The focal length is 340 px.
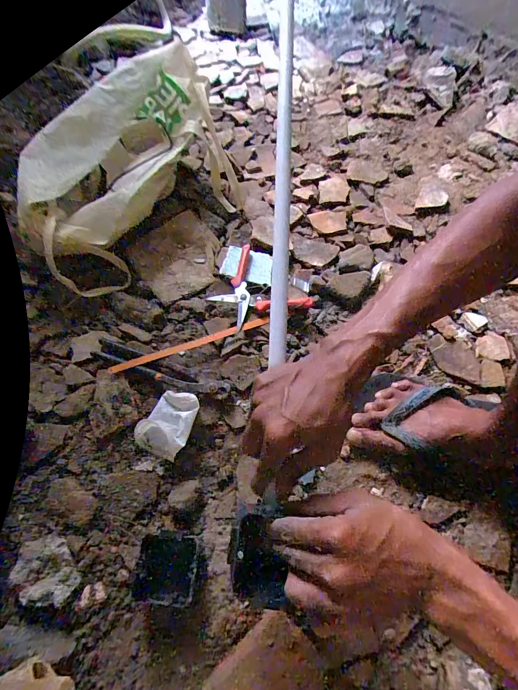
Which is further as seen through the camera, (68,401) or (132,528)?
(68,401)

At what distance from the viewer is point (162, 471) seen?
18.60 inches

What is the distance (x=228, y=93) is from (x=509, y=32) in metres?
0.750

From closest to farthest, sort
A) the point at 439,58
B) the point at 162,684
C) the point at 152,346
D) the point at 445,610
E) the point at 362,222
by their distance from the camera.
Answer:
the point at 445,610 < the point at 162,684 < the point at 152,346 < the point at 362,222 < the point at 439,58

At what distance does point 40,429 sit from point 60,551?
0.170 metres

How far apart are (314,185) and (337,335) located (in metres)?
0.520

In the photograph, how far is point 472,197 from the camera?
72.6 centimetres

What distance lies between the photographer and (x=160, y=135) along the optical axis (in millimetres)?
694

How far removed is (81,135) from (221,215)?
10.43 inches

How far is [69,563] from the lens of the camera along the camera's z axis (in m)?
0.398

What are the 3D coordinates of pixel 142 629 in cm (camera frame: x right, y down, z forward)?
(-13.6, 33.0, 39.9)

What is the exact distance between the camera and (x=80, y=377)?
20.65 inches

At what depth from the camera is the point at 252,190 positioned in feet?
2.325

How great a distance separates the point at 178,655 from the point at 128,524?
0.500 feet

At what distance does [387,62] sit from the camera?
94.5cm

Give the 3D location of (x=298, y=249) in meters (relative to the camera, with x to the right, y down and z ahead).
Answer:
(0.075, -0.180, 0.644)

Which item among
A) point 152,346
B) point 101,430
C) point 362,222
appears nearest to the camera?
point 101,430

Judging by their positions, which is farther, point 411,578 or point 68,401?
point 68,401

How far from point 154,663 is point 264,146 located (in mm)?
908

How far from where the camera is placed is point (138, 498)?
0.455 m

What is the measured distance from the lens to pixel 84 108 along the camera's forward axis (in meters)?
0.573

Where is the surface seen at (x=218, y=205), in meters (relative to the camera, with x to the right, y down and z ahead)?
(-0.080, -0.274, 0.674)

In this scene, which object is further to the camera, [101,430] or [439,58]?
[439,58]
